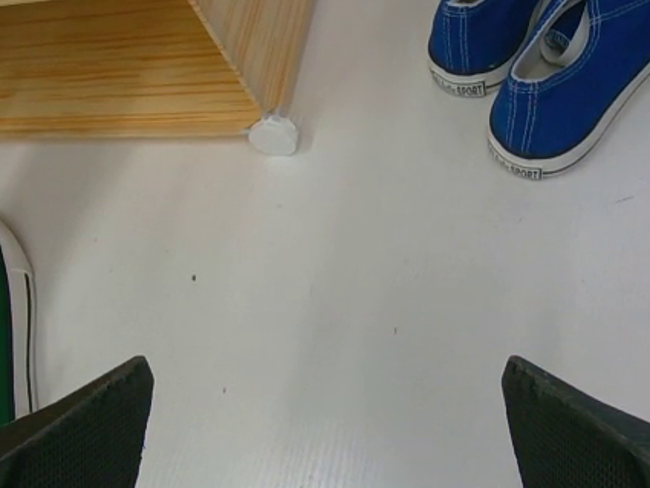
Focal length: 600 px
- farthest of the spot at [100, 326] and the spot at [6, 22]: spot at [6, 22]
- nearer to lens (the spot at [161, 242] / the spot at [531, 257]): spot at [531, 257]
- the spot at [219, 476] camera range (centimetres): 36.7
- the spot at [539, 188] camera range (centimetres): 39.1
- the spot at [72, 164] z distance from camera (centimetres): 52.2
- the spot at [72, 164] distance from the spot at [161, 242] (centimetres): 13.0
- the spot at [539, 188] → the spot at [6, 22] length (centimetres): 53.6
